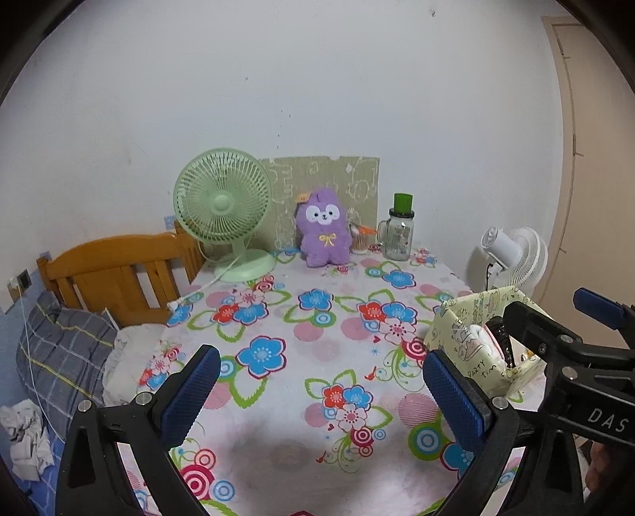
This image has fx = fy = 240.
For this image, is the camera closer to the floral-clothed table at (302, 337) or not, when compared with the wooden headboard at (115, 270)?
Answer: Yes.
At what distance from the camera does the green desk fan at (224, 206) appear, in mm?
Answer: 457
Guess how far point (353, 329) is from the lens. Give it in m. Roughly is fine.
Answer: 0.44
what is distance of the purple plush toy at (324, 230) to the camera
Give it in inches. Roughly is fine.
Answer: 25
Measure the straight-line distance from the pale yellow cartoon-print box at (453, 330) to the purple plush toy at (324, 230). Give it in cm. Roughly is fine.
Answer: 43
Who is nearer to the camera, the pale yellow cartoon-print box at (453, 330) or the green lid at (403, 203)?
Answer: pale yellow cartoon-print box
